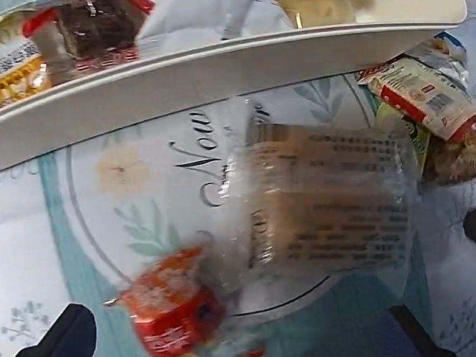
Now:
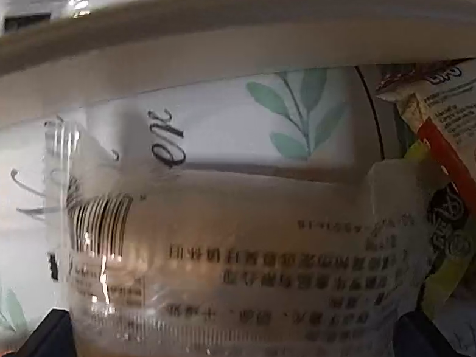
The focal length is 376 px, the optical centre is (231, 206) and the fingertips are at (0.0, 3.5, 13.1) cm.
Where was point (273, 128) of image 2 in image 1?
[310, 108]
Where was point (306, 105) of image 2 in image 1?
[324, 95]
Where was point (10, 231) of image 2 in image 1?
[169, 182]
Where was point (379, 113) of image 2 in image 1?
[358, 94]
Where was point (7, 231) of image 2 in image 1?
[167, 182]
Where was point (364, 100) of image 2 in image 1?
[349, 90]
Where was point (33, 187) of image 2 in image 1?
[187, 150]
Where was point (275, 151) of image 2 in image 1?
[314, 119]
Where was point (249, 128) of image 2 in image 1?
[299, 109]
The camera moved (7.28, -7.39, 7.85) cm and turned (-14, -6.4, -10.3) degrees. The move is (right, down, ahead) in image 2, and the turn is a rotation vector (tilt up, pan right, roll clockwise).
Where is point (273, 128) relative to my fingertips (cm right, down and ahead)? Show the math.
Match in image 1: (310, 108)
Lens distortion: small
With the camera's turn undone = (310, 108) rotated by (14, 6.4, 10.3) degrees = (393, 19)
Disparity in x = 393 − 273 = 120 px
Pixels from centre = 393 − 231 = 162 px
Depth = (focal length × move right − pixels from centre × move ahead) ÷ disparity = (376 × 7.28 − 162 × 7.85) ÷ 120 = (2737.28 − 1271.7) ÷ 120 = 1465.58 ÷ 120 = 12.2 cm
Right of the camera = (x − centre x) × depth ÷ focal length = (273 − 231) × 12.2 ÷ 376 = 1.4 cm
Down from the camera = (y − centre y) × depth ÷ focal length = (128 − 206) × 12.2 ÷ 376 = -2.5 cm
Offset = (right, down, depth) − fingertips = (1.4, -2.5, 12.2) − (0.0, 3.5, 13.1) = (1.4, -6.0, -0.9) cm
If I closed now, would that point be between the fingertips? no
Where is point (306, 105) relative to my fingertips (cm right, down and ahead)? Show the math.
Match in image 1: (324, 95)
Lens distortion: too large to triangulate
Depth by eye ≈ 11.2 cm
Right of the camera = (x − centre x) × depth ÷ focal length = (306 − 231) × 11.2 ÷ 376 = 2.2 cm
Down from the camera = (y − centre y) × depth ÷ focal length = (105 − 206) × 11.2 ÷ 376 = -3.0 cm
Offset = (right, down, depth) − fingertips = (2.2, -3.0, 11.2) − (0.0, 3.5, 13.1) = (2.2, -6.5, -1.9) cm
If I closed now, would that point be between the fingertips? no
